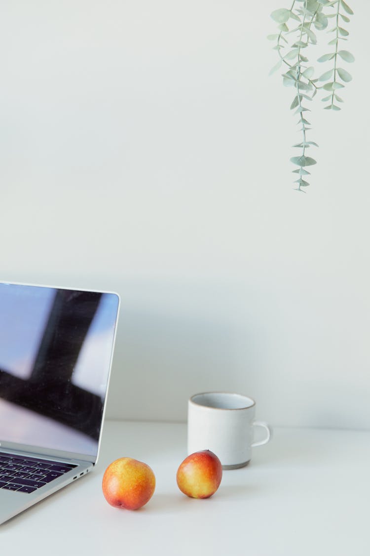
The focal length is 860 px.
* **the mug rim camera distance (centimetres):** 111.5
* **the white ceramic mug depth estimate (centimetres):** 109.7
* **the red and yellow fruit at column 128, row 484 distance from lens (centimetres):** 97.4
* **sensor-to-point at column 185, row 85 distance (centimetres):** 125.1
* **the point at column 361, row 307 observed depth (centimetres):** 126.8
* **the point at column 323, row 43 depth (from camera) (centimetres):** 122.9
